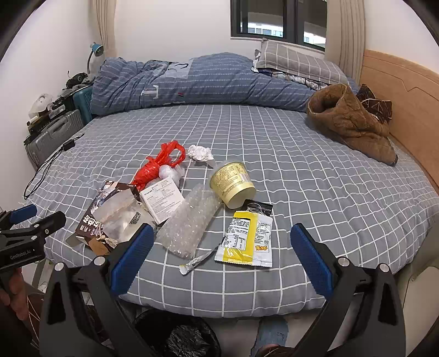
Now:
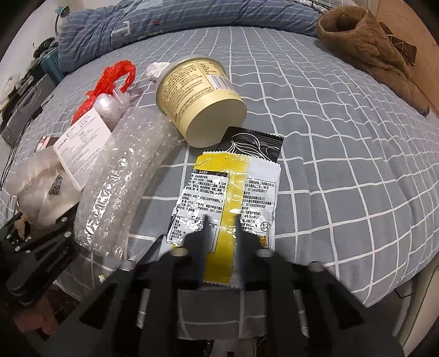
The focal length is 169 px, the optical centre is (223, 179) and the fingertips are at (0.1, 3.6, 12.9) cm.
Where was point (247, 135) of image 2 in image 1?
[255, 204]
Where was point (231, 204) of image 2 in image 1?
[249, 233]
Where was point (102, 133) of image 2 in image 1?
[176, 193]
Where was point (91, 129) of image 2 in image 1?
[169, 189]
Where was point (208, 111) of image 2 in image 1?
[239, 192]
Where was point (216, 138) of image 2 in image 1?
[239, 204]
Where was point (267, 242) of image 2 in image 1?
[265, 249]
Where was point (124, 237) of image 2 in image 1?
[194, 249]
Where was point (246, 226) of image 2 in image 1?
[257, 241]
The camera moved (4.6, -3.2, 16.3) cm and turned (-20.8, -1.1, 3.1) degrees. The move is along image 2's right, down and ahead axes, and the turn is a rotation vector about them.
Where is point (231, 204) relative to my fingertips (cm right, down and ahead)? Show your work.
Same point in image 1: (249, 233)
Lens distortion: too large to triangulate
Depth by eye ≈ 12.2 cm
Right of the camera = (x - centre x) · depth / focal length = (231 - 223) · 12.2 / 169 = 0.6 cm
Down from the camera = (y - centre y) · depth / focal length = (204 - 179) · 12.2 / 169 = 1.8 cm
From the fingertips = (right, down, depth) - fingertips = (0.6, 1.8, 12.2) - (0.1, 3.6, 12.9) = (0.5, -1.8, -0.7) cm
Between the fingers? no
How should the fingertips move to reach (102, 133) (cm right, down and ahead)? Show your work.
Same point in image 1: (176, 193)
Lens distortion: too large to triangulate
Depth by eye ≈ 14.4 cm
Right of the camera ≈ -13.1 cm
Down from the camera ≈ -4.9 cm
From the fingertips = (right, down, depth) - fingertips = (-13.1, -4.9, 14.4) - (0.1, 3.6, 12.9) = (-13.2, -8.5, 1.5) cm
Between the fingers? no
